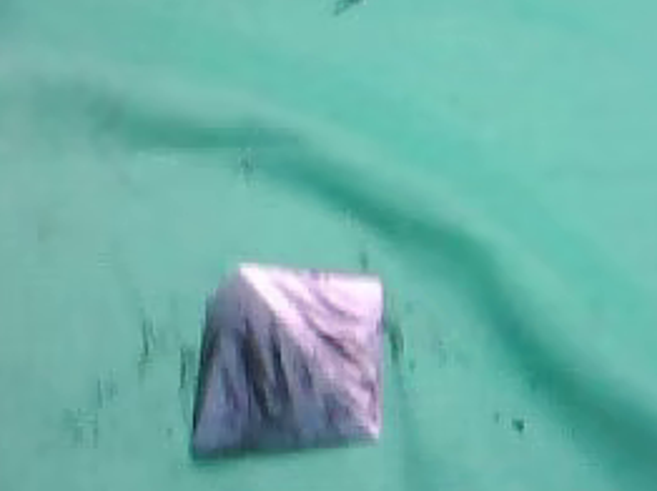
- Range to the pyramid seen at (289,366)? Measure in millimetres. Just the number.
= 370
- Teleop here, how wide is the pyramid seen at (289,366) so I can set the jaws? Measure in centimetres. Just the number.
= 5.6
